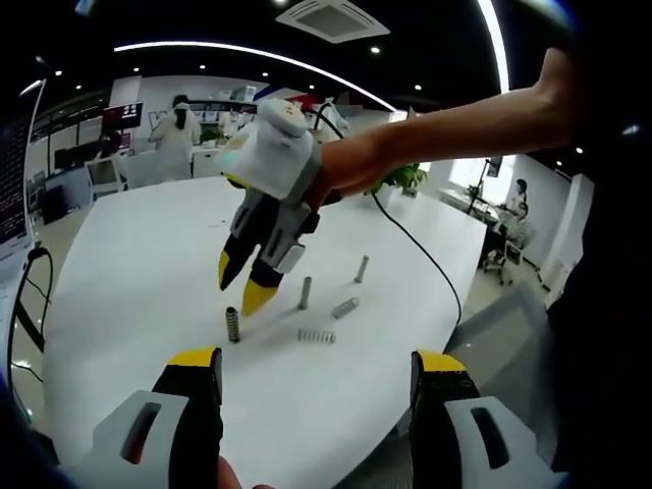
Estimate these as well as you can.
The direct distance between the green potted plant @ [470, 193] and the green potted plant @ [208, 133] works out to 468.6 cm.
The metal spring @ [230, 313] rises 5.4 cm from the table.
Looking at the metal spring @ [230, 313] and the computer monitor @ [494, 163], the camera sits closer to the metal spring.
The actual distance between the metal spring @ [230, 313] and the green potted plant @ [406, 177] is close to 83.0 cm.
